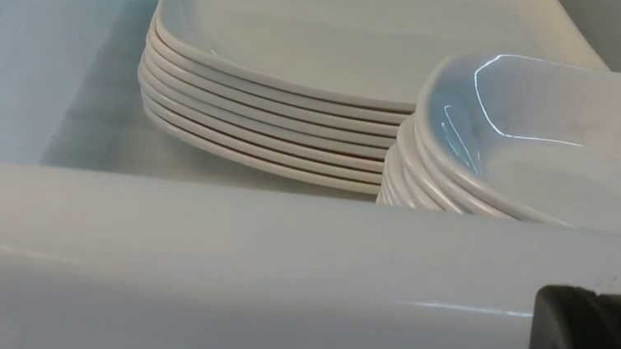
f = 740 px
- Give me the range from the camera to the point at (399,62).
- Roughly 43.1 cm from the viewpoint.
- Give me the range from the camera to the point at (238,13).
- Roughly 44.8 cm from the viewpoint.
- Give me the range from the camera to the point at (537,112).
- Roughly 30.4 cm from the viewpoint.
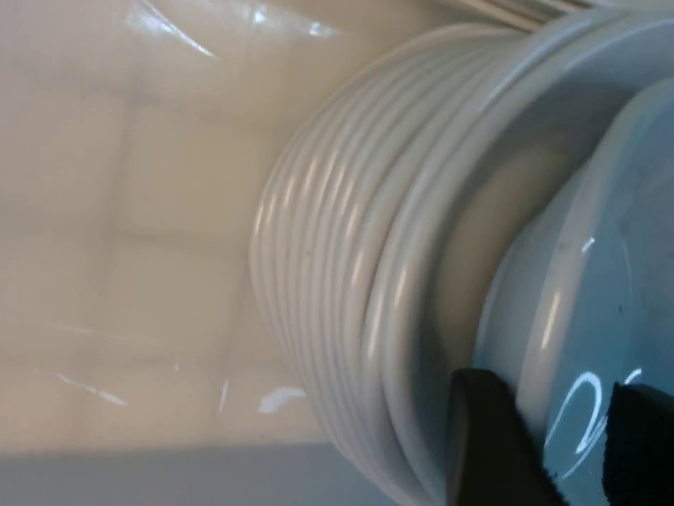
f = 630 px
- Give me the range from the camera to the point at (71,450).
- Roughly 19.5 cm from the viewpoint.
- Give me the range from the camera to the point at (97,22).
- Roughly 16.2 cm from the viewpoint.
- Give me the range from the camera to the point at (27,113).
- Roughly 16.1 cm from the viewpoint.
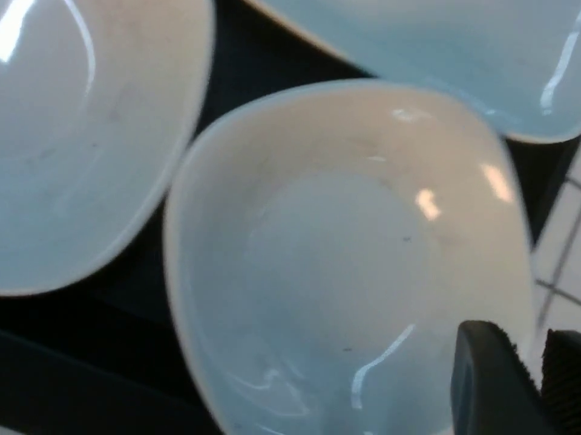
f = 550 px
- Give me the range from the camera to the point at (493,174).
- Roughly 19.4 cm from the viewpoint.
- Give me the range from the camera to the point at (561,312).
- Roughly 25.0 cm from the viewpoint.
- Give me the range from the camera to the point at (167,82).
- Roughly 16.5 cm from the viewpoint.
